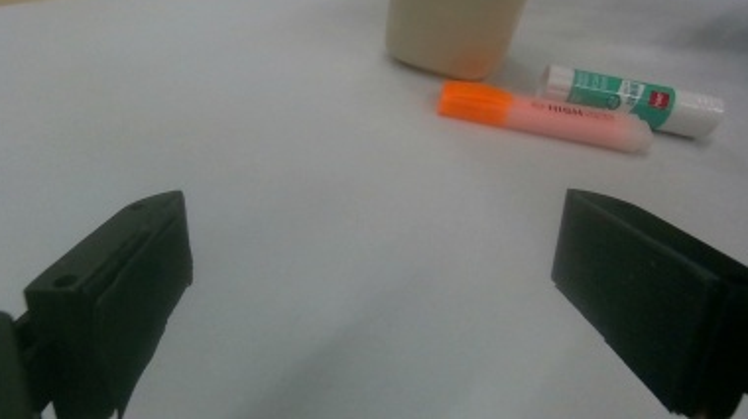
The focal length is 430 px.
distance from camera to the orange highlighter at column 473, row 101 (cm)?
25.2

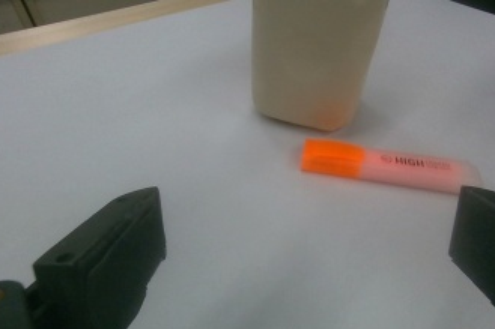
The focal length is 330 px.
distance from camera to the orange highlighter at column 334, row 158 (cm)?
21.7

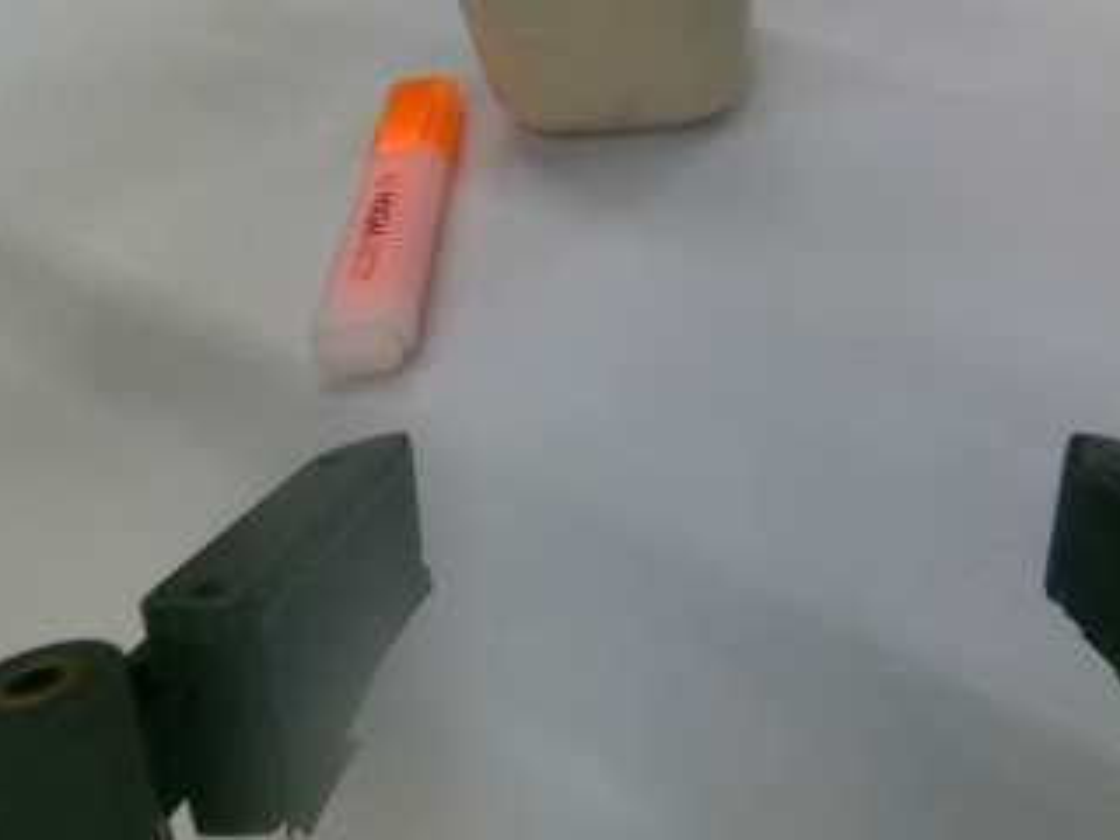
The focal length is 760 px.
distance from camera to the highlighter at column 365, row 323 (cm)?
18.1

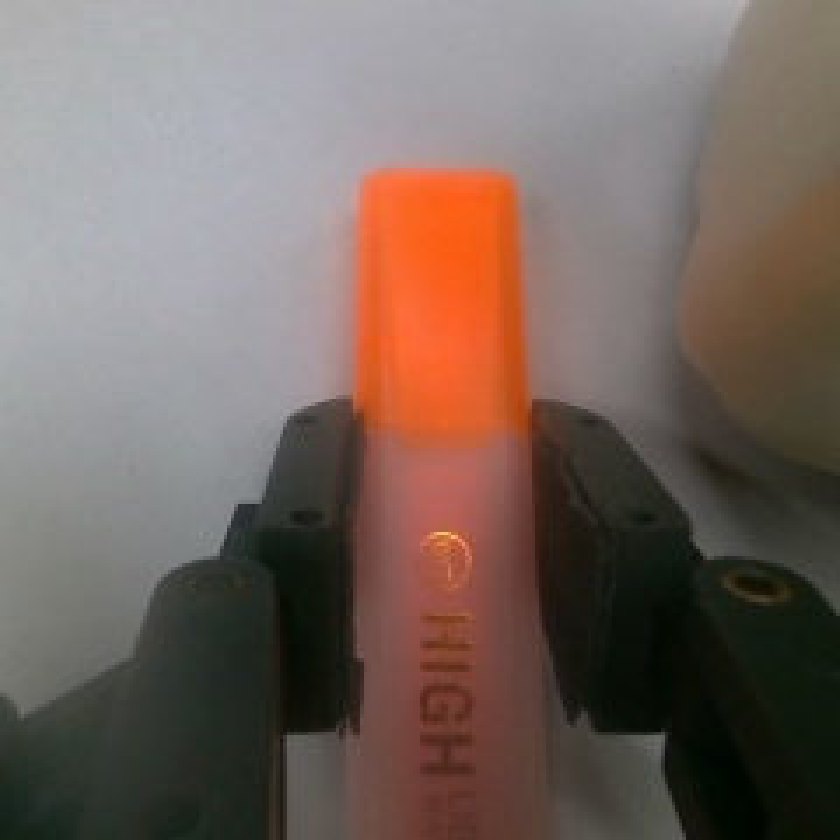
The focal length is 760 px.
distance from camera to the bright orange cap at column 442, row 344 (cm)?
8.6

